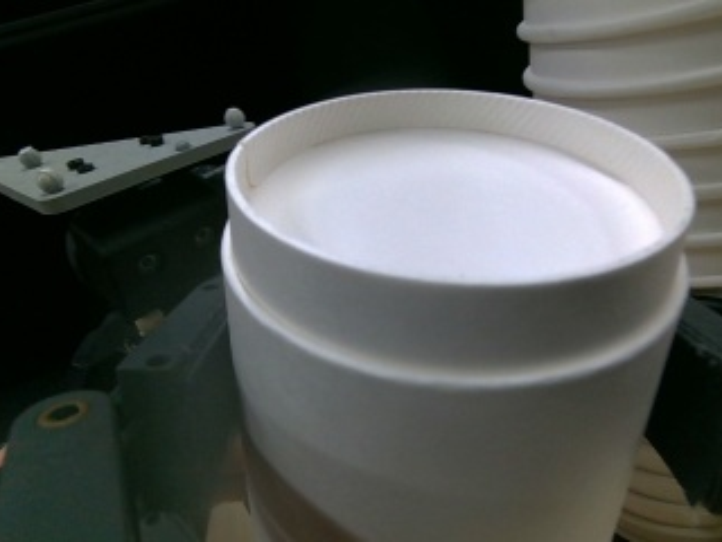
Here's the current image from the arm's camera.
camera depth of the surface at (x=398, y=486) (cm):
6
line length the surface at (x=513, y=193) to the surface at (x=238, y=321) (cm):
5
more remote of the surface at (x=238, y=321) and the surface at (x=91, y=170):
surface at (x=91, y=170)
